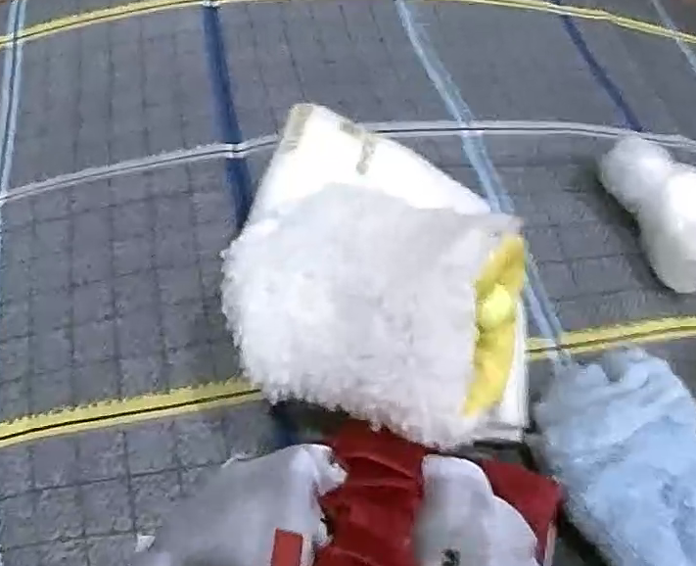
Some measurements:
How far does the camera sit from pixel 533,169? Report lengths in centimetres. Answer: Approximately 26.1cm.
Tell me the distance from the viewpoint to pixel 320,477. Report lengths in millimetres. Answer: Approximately 126mm.
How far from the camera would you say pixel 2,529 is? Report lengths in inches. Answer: Approximately 6.2in.
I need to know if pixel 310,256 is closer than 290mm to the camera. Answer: Yes.
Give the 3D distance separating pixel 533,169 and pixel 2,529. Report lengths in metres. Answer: Approximately 0.254m.
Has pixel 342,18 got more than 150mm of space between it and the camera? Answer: Yes.
